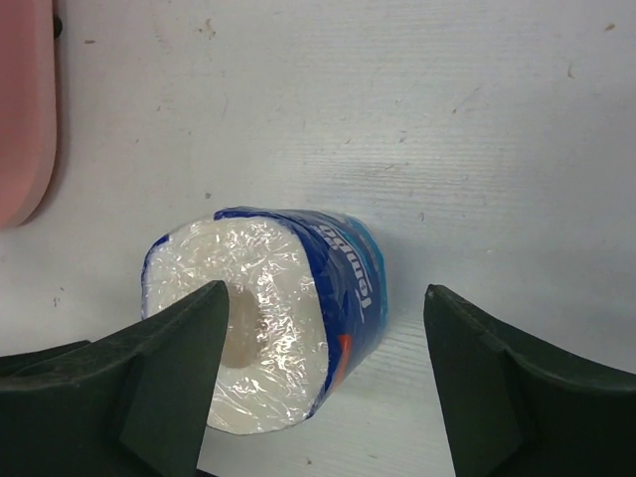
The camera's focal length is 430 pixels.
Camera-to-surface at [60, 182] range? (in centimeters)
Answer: ~40.3 cm
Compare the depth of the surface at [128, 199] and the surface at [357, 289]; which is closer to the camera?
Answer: the surface at [357, 289]
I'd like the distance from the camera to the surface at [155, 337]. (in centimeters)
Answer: ~9.4 cm
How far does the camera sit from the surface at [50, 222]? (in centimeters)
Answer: ~41.1 cm
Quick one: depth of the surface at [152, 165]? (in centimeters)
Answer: ~35.9 cm
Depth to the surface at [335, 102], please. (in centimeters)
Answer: ~29.3 cm
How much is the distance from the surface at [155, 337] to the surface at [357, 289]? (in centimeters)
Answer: ~13.3 cm
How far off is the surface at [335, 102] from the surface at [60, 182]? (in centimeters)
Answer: ~27.5 cm
